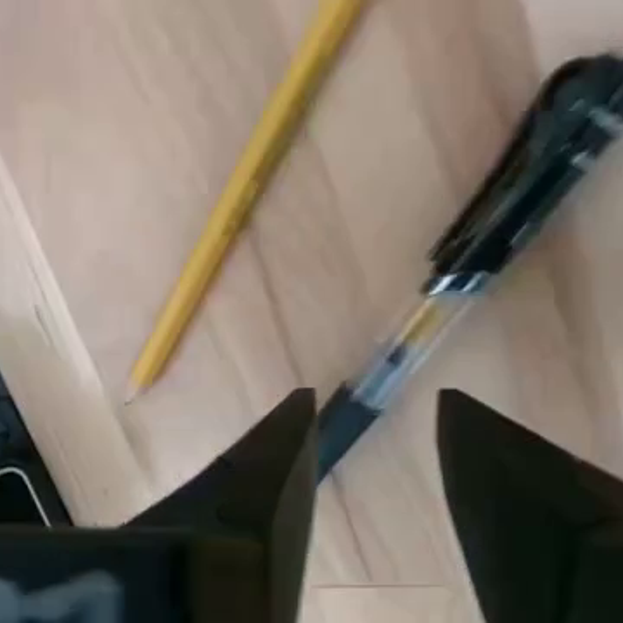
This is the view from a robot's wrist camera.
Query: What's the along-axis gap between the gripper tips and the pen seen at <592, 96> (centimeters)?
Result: Measured along the approach axis, the fingertips are short of the pen seen at <592, 96> by 0.6 cm.
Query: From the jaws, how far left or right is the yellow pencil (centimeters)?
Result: Measured left/right from the fingertips, the yellow pencil sits 0.7 cm left.
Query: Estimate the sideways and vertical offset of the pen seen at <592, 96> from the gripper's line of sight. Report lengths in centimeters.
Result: To point right at the pen seen at <592, 96>, I need to shift 3.6 cm right and 5.7 cm up.
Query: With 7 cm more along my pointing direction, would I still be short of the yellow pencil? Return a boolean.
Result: False
